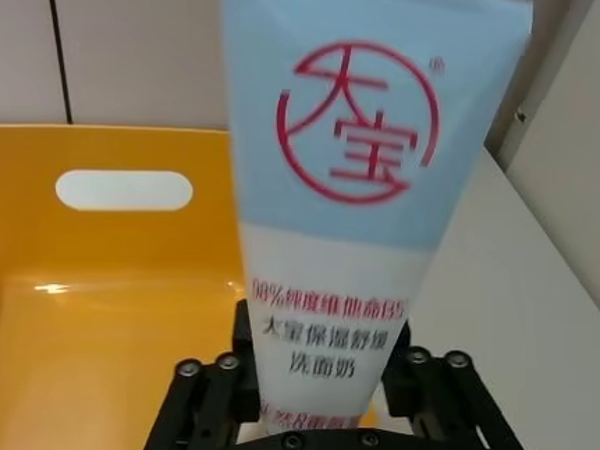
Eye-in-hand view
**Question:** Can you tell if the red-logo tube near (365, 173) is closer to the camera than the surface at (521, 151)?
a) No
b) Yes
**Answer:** b

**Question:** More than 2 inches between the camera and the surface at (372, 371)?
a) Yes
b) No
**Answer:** a

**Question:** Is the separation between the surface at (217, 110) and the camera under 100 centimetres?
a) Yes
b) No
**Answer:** a

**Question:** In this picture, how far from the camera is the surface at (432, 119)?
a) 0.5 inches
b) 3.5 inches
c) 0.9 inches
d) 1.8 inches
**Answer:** b

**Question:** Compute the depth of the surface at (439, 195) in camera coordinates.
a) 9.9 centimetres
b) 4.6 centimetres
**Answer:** a

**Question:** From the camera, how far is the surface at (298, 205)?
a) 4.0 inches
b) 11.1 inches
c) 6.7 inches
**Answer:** a

